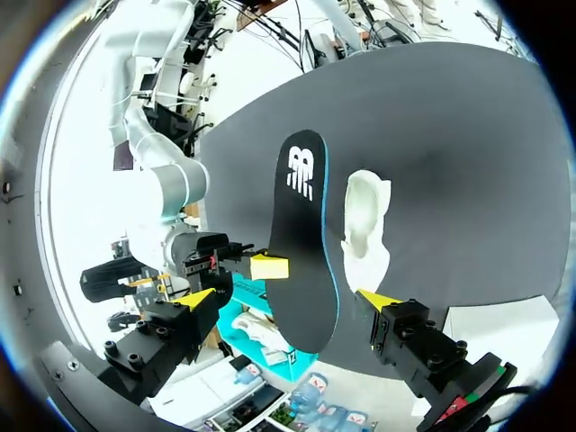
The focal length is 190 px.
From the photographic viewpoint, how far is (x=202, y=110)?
7.442 ft

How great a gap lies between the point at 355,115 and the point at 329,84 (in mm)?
129

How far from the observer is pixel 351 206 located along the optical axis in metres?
0.38

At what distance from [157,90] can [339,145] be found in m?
3.12

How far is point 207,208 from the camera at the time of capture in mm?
876

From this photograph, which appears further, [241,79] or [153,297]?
[153,297]

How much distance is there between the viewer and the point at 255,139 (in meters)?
0.62

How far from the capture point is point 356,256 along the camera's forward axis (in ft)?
1.01

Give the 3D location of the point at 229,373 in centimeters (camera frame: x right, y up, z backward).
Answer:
(-92.6, -249.6, -227.9)

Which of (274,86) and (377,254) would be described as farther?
(274,86)

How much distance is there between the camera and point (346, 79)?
388 mm

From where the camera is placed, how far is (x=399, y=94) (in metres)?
0.32

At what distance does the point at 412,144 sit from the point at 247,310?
85.9 cm

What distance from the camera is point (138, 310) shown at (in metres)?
1.80

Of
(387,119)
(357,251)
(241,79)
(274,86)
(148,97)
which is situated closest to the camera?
(357,251)

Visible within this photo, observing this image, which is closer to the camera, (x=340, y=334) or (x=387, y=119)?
(x=387, y=119)

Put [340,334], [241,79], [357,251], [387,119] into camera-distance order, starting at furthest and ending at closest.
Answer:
[241,79], [340,334], [387,119], [357,251]

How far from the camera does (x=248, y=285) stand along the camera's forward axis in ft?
2.13

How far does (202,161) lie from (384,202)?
83.8cm

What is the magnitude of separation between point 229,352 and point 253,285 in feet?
10.29

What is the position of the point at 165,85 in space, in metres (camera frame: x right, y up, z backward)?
(-2.238, 2.508, -2.289)

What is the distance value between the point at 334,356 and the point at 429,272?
17.19 inches

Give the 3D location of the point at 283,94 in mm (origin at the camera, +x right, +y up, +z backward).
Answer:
(-8, 408, -514)
